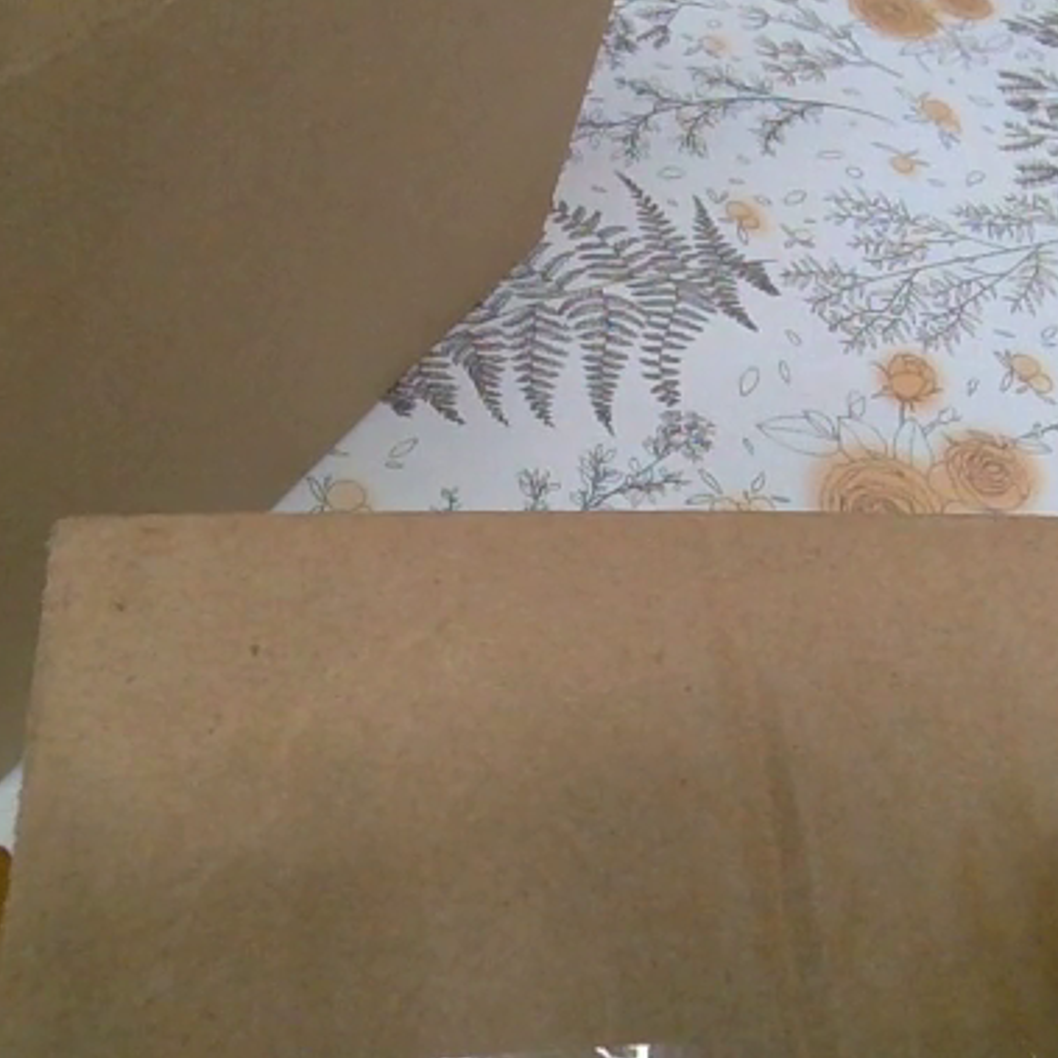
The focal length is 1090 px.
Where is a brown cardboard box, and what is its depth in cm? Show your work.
Location: (397, 788)
Opposite edges: (706, 1041), (711, 516)
Apparent size = √((711 - 706)² + (1041 - 516)²) = 525 px
Actual size ≈ 4.6 cm
Depth = focal length · actual size / apparent size = 1090 · 4.6 / 525 = 9.6 cm
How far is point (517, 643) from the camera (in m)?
0.10
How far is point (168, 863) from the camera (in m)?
0.08
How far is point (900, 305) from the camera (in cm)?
36.6
